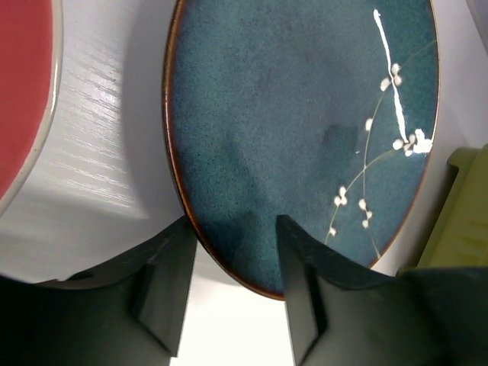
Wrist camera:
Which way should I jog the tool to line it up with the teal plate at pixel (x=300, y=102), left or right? Right.
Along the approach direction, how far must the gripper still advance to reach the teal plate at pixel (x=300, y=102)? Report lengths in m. 0.064 metres.
